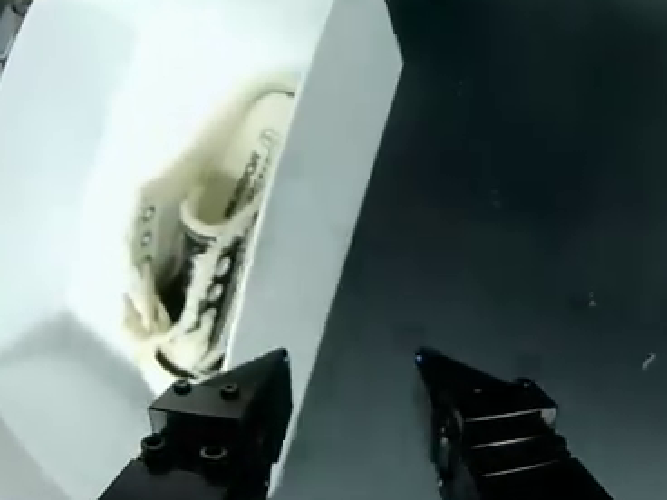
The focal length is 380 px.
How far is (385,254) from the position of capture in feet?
0.860

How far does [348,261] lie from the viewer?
270 mm

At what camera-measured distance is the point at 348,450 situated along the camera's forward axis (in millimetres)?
275

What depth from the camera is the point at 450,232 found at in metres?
0.249

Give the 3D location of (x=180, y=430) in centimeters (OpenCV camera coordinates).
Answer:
(-3.5, 4.2, 7.6)

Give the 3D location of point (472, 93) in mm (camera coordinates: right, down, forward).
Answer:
(97, -109, 240)

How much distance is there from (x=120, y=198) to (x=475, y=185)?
309 millimetres

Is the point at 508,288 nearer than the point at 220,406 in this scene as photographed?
No

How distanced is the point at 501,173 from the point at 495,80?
6.8cm

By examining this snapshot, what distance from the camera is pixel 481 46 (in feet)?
0.775

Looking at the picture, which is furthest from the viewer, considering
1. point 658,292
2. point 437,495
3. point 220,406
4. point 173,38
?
point 173,38

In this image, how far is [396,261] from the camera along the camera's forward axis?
26.0 centimetres

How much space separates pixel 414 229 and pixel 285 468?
0.749 ft

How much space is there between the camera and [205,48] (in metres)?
0.284

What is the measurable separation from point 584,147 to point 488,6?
130 millimetres

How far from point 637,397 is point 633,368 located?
2.7 cm

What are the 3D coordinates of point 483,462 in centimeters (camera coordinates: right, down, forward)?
(3.1, 4.7, 6.9)

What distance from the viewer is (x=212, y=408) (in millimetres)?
81

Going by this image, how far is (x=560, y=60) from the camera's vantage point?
8.63 inches

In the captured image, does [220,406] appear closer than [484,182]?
Yes

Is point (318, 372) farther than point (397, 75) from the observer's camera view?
Yes

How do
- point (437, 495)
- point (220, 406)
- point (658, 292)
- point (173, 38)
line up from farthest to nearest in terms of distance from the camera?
1. point (173, 38)
2. point (437, 495)
3. point (658, 292)
4. point (220, 406)

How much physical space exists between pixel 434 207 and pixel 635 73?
19.8 cm
